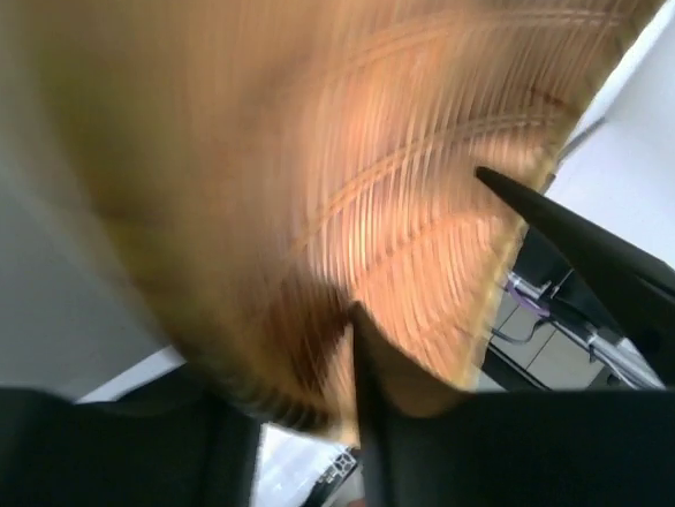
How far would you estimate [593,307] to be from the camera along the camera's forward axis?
40.2 cm

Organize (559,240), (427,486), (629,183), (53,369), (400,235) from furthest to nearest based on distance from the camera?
1. (629,183)
2. (400,235)
3. (559,240)
4. (53,369)
5. (427,486)

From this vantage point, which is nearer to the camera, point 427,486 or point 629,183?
point 427,486

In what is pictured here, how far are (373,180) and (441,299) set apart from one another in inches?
2.66

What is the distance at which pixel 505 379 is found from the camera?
2947 millimetres

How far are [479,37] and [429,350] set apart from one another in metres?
0.12

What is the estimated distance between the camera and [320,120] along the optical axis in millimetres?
114

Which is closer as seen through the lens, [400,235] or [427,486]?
[427,486]

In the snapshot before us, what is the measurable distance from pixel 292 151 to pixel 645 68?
63.7 centimetres

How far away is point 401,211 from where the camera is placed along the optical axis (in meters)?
0.16

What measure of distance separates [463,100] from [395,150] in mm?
34

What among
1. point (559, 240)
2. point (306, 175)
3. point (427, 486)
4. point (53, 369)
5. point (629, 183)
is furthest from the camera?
point (629, 183)

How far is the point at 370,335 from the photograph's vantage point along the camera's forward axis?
0.359ft

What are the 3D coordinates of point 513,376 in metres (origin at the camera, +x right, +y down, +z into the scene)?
(1.143, 0.799, 2.950)

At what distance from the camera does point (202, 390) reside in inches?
2.99

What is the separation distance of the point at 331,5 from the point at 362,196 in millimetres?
58

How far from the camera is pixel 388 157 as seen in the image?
145mm

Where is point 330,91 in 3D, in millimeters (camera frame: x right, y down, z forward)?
(-2, -40, 112)

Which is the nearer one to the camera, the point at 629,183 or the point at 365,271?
the point at 365,271

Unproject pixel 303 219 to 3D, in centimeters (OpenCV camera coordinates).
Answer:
(-0.9, -0.9, 12.1)

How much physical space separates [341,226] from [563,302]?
1.172ft

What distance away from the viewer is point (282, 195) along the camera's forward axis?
112 millimetres

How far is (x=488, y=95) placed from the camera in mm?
164
